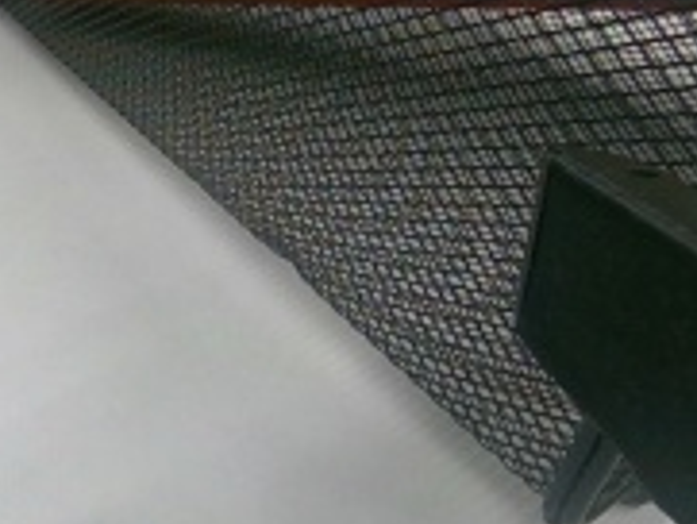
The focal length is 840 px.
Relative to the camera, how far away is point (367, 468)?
19.1cm

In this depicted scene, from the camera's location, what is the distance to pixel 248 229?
24.6 cm

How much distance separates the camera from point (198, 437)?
0.189 m

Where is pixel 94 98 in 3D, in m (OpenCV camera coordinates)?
(-0.092, -0.059, 0.290)

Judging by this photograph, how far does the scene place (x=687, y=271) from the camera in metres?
0.089

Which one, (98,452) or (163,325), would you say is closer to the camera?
(98,452)

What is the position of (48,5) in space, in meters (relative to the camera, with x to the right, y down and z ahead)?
(-0.117, -0.101, 0.310)

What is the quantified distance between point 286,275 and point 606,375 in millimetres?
139

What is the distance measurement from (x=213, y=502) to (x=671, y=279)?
0.381ft

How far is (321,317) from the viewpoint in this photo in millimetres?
223

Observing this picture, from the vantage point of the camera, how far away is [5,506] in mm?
168

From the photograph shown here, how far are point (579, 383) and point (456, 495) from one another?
0.090 m

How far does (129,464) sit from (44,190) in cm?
10.4

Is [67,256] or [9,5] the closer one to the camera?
[67,256]

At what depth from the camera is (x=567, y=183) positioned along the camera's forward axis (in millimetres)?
104

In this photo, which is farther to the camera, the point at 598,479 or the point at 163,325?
the point at 163,325

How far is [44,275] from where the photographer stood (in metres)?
0.219

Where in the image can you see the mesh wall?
[429,140]
